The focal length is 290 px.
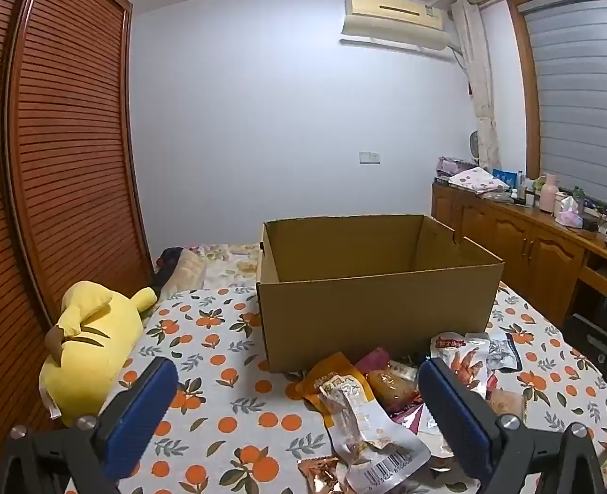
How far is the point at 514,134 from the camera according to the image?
5.214ft

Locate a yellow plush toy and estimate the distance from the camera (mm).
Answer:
[90, 341], 438 mm

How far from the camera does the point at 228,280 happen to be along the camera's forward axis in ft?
3.844

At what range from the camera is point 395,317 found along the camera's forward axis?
0.999 feet

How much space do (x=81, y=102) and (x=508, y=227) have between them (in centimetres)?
213.0

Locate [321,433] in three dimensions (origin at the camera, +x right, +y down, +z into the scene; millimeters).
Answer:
(18, 176, 234)

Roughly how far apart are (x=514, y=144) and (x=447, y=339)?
210.6cm

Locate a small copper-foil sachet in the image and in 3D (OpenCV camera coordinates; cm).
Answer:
(330, 486), at (2.2, 18.2, 16.4)

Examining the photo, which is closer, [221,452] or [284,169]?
[221,452]

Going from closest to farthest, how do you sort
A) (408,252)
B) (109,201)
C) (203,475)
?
1. (203,475)
2. (408,252)
3. (109,201)

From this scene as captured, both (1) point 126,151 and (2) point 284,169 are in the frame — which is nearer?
(1) point 126,151

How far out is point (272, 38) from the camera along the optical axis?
69.10 inches

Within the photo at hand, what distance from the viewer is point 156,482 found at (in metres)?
0.166

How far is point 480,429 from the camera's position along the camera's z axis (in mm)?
57

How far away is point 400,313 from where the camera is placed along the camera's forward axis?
0.303m

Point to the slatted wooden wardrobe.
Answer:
(42,152)

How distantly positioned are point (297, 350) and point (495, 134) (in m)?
2.304

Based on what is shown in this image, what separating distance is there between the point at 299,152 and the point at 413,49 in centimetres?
136.2

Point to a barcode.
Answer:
(388, 469)

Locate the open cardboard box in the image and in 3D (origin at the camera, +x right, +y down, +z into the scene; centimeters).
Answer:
[376,288], at (7.4, 4.1, 28.5)

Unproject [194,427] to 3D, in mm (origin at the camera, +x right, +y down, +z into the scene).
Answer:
(-112, 181, 235)

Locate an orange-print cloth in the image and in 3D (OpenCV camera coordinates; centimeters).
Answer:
(216,416), at (-9.0, 17.3, 25.1)

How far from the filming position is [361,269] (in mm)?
533
